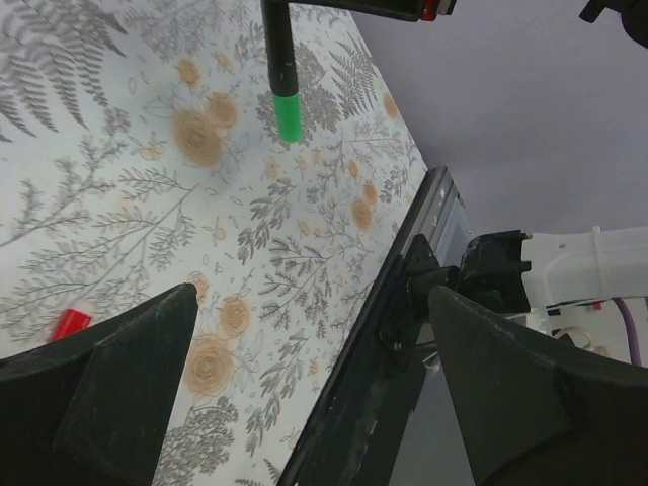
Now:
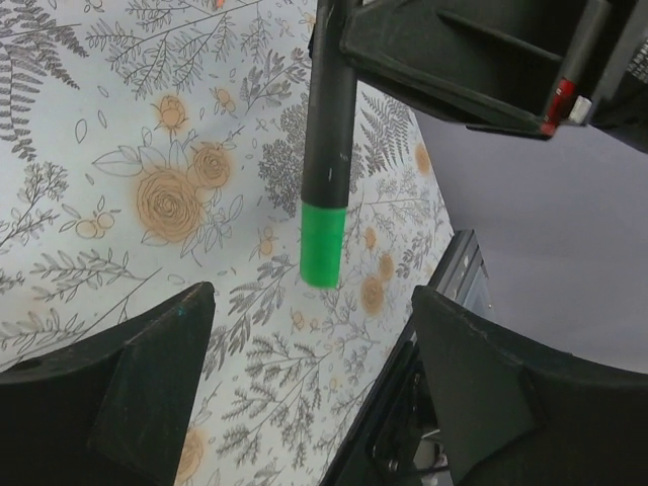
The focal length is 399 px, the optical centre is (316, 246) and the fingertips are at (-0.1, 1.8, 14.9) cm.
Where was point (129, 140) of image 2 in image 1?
[163, 92]
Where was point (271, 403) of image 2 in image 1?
[293, 288]
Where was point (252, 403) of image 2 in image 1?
[279, 286]
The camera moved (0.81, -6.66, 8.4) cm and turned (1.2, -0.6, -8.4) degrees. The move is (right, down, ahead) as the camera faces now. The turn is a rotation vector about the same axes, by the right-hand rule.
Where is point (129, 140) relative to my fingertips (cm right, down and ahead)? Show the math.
In image 1: (163, 92)
Lens distortion: small
Corrected for the turn = (163, 92) rotated by (-1.2, 0.6, 8.4) degrees = (192, 82)
Parallax in x = 192 - 129 = 63 px
Pixels from centre = 192 - 316 = -124 px
Depth = (focal length × move right - pixels from centre × move ahead) / parallax = (399 × 0.81 - (-124) × 8.4) / 63 = (323.19 - (-1041.6)) / 63 = 1364.79 / 63 = 21.7 cm
Right of the camera = (x - centre x) × depth / focal length = (129 - 316) × 21.7 / 399 = -10.2 cm
Down from the camera = (y - centre y) × depth / focal length = (140 - 246) × 21.7 / 399 = -5.8 cm
From the fingertips = (right, down, depth) - fingertips = (-10.2, -5.8, 21.7) - (-0.1, 1.8, 14.9) = (-10.1, -7.6, 6.8) cm
Between the fingers? no
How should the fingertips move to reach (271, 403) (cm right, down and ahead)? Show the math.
In image 1: (293, 288)
Lens distortion: small
Corrected for the turn = (293, 288) rotated by (-1.2, 0.6, 8.4) degrees = (291, 293)
Parallax in y = 293 - 403 = -110 px
Pixels from centre = 293 - 246 = 47 px
Depth = (focal length × move down - pixels from centre × move ahead) / parallax = (399 × (-6.66) - 47 × 8.4) / (-110) = (-2657.34 - 394.8) / (-110) = -3052.14 / (-110) = 27.7 cm
Right of the camera = (x - centre x) × depth / focal length = (271 - 316) × 27.7 / 399 = -3.1 cm
Down from the camera = (y - centre y) × depth / focal length = (403 - 246) × 27.7 / 399 = 10.9 cm
From the fingertips = (right, down, depth) - fingertips = (-3.1, 10.9, 27.7) - (-0.1, 1.8, 14.9) = (-3.0, 9.1, 12.8) cm
Between the fingers? no
